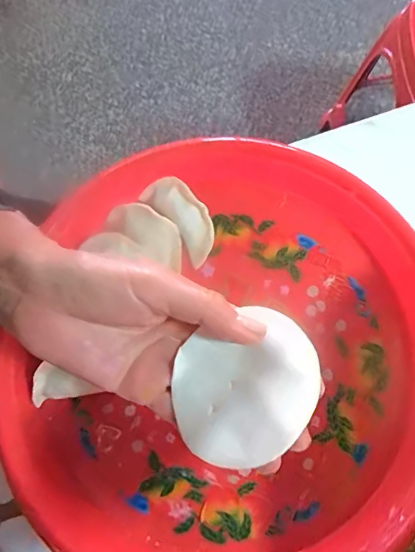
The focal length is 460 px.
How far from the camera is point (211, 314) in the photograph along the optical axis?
0.223 meters

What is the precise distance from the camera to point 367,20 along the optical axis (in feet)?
3.861

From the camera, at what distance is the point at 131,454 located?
1.075 feet

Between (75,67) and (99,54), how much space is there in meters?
0.072

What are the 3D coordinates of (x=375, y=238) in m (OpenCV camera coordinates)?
(0.130, -0.029, 0.348)

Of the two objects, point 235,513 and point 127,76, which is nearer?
point 235,513

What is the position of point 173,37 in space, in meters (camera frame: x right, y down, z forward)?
(-0.089, -0.620, 1.157)

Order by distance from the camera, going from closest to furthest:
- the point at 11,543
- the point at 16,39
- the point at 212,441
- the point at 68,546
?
the point at 212,441, the point at 68,546, the point at 11,543, the point at 16,39

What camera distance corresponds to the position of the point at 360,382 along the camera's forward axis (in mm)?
336

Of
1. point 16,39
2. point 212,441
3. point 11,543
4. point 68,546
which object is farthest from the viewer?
point 16,39

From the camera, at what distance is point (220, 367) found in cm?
23.7

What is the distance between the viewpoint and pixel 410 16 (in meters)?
0.743

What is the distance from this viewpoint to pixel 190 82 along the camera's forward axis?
1.135 metres

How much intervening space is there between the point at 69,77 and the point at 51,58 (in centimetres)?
7.4

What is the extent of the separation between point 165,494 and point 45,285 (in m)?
0.182

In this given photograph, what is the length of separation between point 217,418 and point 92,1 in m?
1.271

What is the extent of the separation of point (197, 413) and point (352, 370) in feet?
0.507

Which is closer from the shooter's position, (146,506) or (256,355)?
(256,355)

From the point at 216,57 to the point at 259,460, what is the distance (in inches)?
44.95

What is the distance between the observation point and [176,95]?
1.131 meters

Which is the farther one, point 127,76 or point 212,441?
point 127,76

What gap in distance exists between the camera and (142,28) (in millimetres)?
1158

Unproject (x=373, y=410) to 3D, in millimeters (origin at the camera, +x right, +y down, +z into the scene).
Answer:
(120, 97, 333)
